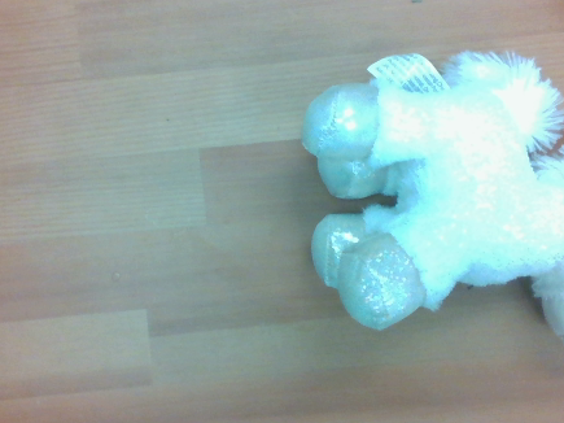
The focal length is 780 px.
Question: What's the range from the camera to the spot at [187, 415]?
Answer: The spot at [187, 415] appears at a camera distance of 39 centimetres.

Question: Give me the depth of the spot at [372, 40].
Answer: The z-distance from the camera to the spot at [372, 40] is 40 centimetres.

Question: Work out how far the spot at [543, 406] is from the camera's viewpoint.
Answer: Relative to the camera, the spot at [543, 406] sits at a depth of 39 centimetres.

Question: Compute the norm of the vector from the spot at [372, 40] to the spot at [100, 152].
Answer: The direct distance between the spot at [372, 40] and the spot at [100, 152] works out to 15 centimetres.

